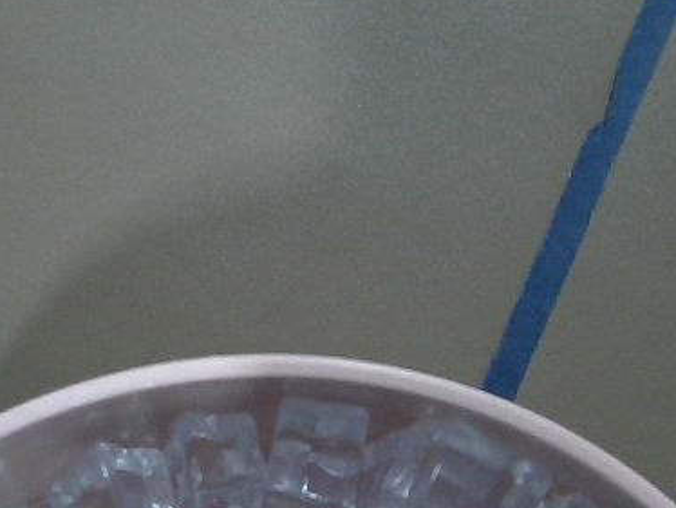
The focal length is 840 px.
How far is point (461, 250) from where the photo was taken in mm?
232

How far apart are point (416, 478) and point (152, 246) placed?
10.0cm

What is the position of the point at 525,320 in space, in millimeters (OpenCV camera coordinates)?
(51, 19, 233)

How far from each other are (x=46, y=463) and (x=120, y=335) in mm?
60

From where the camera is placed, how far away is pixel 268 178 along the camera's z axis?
0.755ft

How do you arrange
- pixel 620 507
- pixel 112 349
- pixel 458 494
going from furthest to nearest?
pixel 112 349 → pixel 458 494 → pixel 620 507

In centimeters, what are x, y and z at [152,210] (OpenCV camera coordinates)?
(-5.1, -1.2, 22.8)

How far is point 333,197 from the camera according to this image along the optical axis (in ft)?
0.757

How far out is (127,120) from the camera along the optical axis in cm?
22.9

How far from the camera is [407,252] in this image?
0.231 m

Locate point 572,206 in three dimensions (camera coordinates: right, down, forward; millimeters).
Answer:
(64, -13, 235)

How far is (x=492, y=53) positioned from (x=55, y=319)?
0.458 feet

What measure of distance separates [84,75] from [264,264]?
0.071 metres

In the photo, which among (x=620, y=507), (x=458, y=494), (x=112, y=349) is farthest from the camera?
(x=112, y=349)

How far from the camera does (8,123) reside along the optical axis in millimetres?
227

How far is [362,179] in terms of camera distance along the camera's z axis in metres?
0.232

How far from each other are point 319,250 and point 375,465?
71mm

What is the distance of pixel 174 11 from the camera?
23.0 centimetres

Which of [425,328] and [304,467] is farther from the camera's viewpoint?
[425,328]

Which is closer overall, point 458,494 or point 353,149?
point 458,494

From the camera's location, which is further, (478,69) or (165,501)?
(478,69)

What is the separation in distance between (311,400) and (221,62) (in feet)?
0.335

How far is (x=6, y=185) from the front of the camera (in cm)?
22.6
